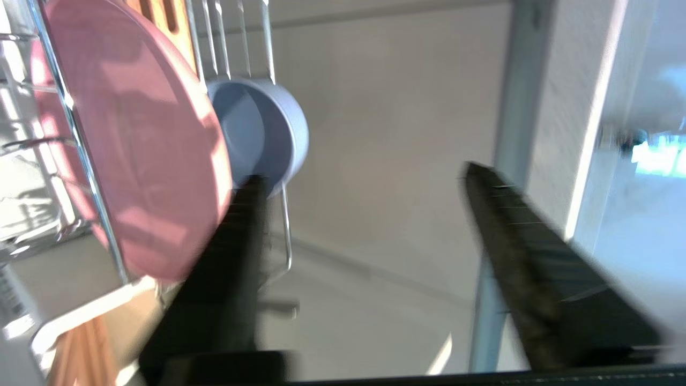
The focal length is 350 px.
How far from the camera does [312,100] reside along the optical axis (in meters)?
0.426

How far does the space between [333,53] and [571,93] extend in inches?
9.34

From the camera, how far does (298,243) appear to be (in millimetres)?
535

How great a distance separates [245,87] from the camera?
0.950ft

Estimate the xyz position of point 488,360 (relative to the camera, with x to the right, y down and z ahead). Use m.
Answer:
(0.158, 0.180, 0.375)

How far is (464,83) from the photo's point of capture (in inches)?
12.20

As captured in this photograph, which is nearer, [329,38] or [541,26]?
[541,26]

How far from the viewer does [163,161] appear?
0.215 m

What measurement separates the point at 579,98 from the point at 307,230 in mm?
363

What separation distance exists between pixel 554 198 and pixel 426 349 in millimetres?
165

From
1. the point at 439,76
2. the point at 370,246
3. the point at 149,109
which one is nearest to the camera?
the point at 149,109

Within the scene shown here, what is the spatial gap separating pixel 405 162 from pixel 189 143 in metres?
0.232

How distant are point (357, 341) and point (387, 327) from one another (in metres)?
0.034

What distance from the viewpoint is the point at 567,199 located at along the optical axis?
0.276 metres

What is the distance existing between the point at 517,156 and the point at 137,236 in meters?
0.308

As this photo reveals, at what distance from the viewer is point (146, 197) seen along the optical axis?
0.233 m

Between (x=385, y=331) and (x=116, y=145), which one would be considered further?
(x=385, y=331)

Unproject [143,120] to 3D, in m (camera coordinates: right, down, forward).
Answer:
(-0.122, -0.045, 0.212)

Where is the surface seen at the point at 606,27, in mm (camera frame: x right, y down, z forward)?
(176, -112, 231)

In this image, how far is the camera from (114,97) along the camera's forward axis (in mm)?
217

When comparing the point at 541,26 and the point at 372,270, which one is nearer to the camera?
the point at 541,26

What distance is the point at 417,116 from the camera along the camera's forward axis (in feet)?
1.138

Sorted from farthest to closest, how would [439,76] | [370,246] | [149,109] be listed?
[370,246]
[439,76]
[149,109]
